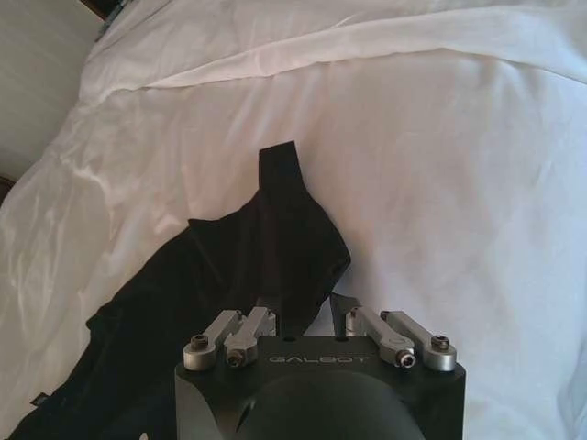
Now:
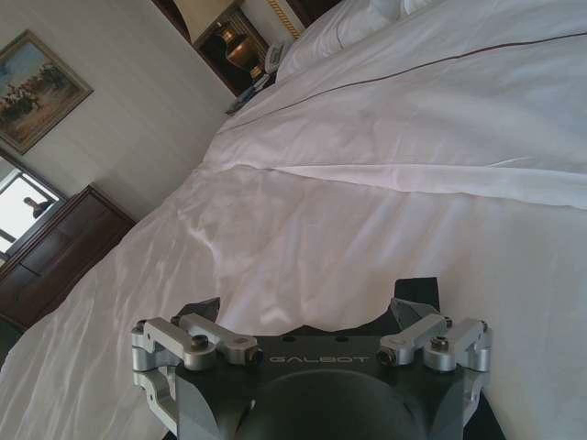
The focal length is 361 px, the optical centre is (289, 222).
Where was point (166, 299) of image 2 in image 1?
[60, 243]
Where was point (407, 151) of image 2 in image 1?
[264, 32]
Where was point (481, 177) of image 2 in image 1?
[326, 41]
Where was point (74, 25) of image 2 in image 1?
out of view
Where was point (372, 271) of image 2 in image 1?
[246, 156]
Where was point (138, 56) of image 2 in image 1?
out of view
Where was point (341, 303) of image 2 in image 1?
[223, 193]
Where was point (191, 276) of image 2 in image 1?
[82, 214]
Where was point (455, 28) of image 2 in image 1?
out of view
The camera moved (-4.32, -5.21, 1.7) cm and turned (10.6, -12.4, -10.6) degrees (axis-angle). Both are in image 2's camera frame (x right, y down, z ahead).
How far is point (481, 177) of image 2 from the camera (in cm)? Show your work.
Same point in image 1: (326, 41)
Lens distortion: small
Without the rotation = (326, 41) rotated by (-10.6, 12.4, 10.6) degrees = (429, 127)
Parallax in x = 429 - 481 = -52 px
Pixels from centre = 429 - 289 = 140 px
Depth = (focal length * move right - pixels from centre * move ahead) / parallax = (361 * (-4.32) - 140 * 1.7) / (-52) = (-1559.52 - 238) / (-52) = -1797.52 / (-52) = 34.6 cm
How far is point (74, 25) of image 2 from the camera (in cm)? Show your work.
Same point in image 1: out of view, so can't triangulate
Depth by eye ~ 297.5 cm
